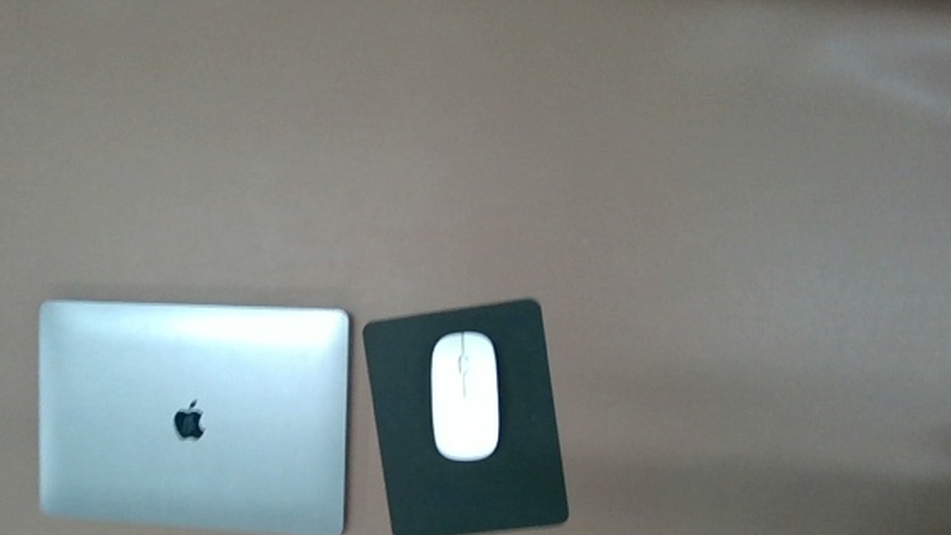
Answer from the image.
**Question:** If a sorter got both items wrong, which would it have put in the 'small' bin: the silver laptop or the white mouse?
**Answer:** The silver laptop

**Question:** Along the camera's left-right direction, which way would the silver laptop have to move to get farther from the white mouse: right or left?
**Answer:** Left

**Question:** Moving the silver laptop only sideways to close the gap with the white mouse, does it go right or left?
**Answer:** Right

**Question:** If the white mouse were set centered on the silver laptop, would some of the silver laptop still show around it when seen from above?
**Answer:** Yes

